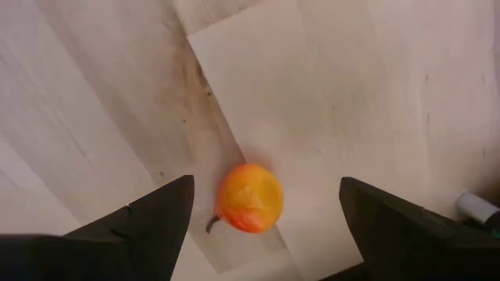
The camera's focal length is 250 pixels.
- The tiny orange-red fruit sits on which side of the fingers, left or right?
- The side of the gripper that the tiny orange-red fruit is on is the left.
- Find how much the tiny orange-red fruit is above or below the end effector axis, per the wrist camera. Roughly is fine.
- The up/down offset of the tiny orange-red fruit from the tool axis, in the gripper frame, is 1 cm down.
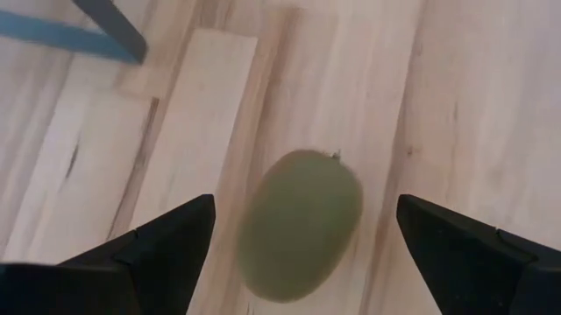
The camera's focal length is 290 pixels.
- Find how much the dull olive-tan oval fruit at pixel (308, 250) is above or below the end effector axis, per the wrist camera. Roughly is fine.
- The up/down offset of the dull olive-tan oval fruit from the tool axis, in the gripper frame, is 3 cm down.
